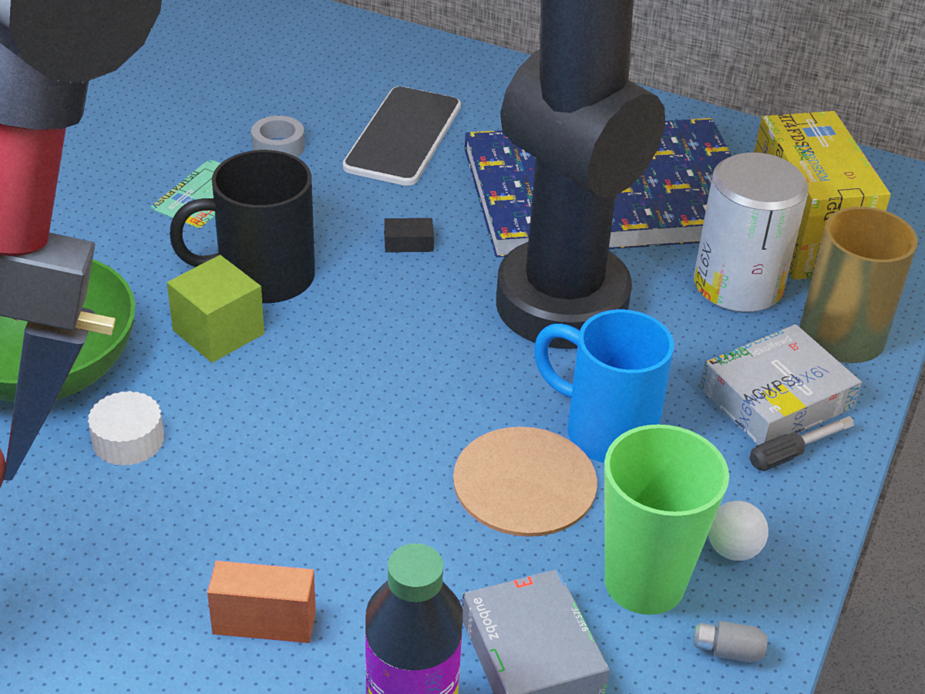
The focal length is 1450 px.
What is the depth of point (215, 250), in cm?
120.4
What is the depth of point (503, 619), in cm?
90.2
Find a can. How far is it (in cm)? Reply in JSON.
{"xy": [750, 231], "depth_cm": 111.4}
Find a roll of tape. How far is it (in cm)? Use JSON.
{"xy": [278, 130], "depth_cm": 132.5}
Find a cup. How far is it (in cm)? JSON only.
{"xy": [650, 537], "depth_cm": 88.0}
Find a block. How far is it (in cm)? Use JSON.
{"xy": [408, 234], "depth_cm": 120.4}
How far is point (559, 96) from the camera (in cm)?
100.4
